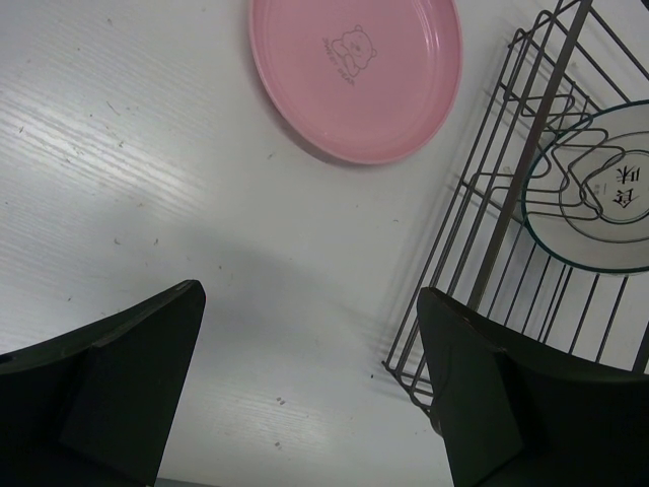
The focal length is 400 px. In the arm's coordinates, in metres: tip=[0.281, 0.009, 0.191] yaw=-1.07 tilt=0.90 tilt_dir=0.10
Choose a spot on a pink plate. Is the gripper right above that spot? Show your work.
Pink plate: pixel (355, 71)
Going straight down, the gripper lands at: (214, 251)
Gap right in the picture ≈ 0.119 m
Gap up in the picture ≈ 0.153 m
Picture right, in the arm's axes = (cos(yaw), sin(yaw)) = (cos(-1.07), sin(-1.07)) = (0.480, -0.877)
Picture up, in the arm's axes = (-sin(yaw), cos(yaw)) = (0.877, 0.480)
Move = gap right * picture right + gap up * picture up = 0.119 * (0.480, -0.877) + 0.153 * (0.877, 0.480) = (0.191, -0.031) m
Target = tip + move = (0.281, 0.009) + (0.191, -0.031) = (0.472, -0.022) m
Distance to move = sqrt(0.191^2 + (-0.031)^2) = 0.193 m
Lined up (within 0.02 m)? 0.193 >= 0.02, so no
